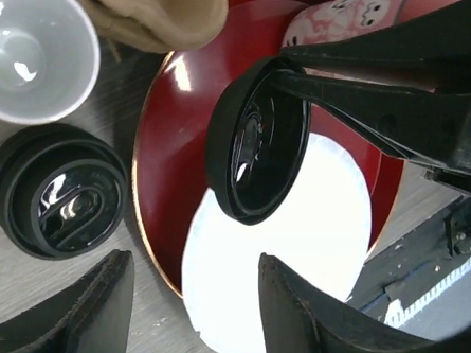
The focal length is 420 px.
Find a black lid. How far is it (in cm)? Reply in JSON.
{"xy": [258, 129], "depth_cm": 23.3}
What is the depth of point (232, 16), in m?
0.330
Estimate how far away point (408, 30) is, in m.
0.156
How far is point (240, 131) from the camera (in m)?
0.190
